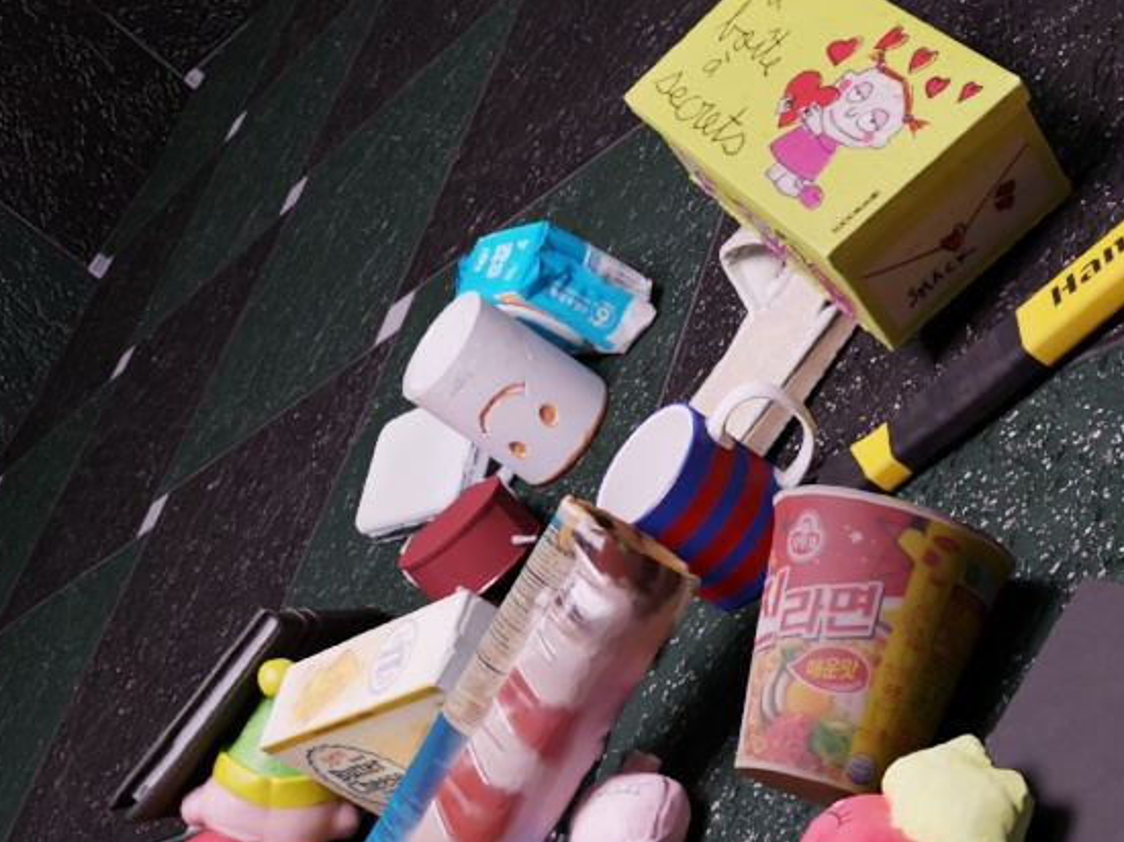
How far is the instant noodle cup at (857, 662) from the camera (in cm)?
74.4
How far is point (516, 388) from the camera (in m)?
1.152
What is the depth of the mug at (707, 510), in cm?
91.8
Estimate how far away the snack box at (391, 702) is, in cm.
102.7
